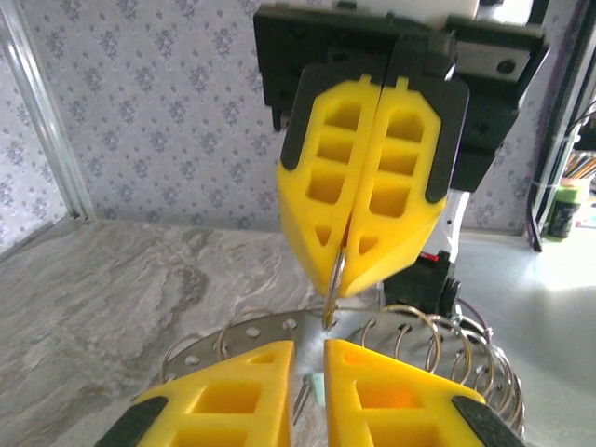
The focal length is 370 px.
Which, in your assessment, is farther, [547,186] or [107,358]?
[547,186]

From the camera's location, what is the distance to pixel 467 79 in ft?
0.449

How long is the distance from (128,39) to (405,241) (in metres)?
0.782

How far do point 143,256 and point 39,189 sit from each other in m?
0.332

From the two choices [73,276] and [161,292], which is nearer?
[161,292]

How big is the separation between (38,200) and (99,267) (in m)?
0.285

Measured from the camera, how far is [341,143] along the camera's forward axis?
4.41 inches

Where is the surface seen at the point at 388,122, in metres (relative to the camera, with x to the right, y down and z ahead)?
(0.026, -0.031, 0.112)

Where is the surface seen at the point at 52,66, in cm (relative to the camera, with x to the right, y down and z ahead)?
(-51.6, -32.5, 74.5)

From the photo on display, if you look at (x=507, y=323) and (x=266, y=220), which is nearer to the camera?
(x=507, y=323)

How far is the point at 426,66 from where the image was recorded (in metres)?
0.114

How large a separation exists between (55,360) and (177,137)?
1.565ft

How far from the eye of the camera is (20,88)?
74.6 cm

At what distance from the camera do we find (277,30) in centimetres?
12.9

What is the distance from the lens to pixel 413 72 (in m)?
0.114

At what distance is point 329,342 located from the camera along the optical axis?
0.283 ft

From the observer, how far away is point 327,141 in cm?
11.3
